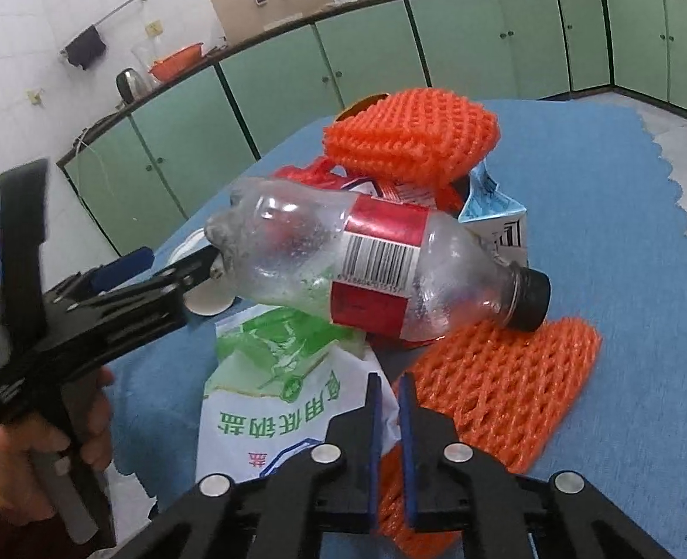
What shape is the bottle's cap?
A short, round cylinder.
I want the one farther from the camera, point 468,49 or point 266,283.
point 468,49
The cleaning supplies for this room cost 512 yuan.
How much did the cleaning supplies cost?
They cost 512 yuan.
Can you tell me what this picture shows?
A gripper holds a clear plastic bottle with a red label above a blue-covered table with orange foam nets, a green-and-white bag and other packaging, while green cabinets line the room behind.
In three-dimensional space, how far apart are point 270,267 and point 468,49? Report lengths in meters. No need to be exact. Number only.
1.78
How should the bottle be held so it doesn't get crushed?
Grip it gently, since its thin plastic walls can dent easily.
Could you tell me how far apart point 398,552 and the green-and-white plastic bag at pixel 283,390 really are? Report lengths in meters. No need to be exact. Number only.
0.09
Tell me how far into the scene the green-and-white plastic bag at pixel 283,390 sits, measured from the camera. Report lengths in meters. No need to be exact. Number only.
0.16
